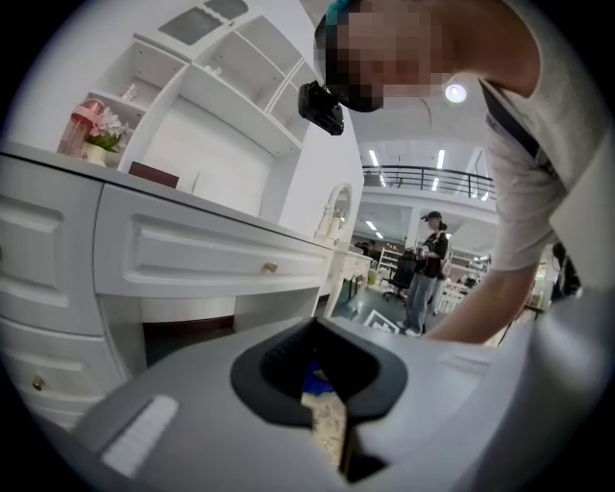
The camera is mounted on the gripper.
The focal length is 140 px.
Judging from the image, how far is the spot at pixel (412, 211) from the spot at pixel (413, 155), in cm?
251.3
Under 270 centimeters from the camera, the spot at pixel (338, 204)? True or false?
True.
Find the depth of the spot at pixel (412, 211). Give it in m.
3.304
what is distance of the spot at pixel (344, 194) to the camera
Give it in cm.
179.5
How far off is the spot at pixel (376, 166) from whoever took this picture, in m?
4.252
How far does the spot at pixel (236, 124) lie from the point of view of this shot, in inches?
23.3
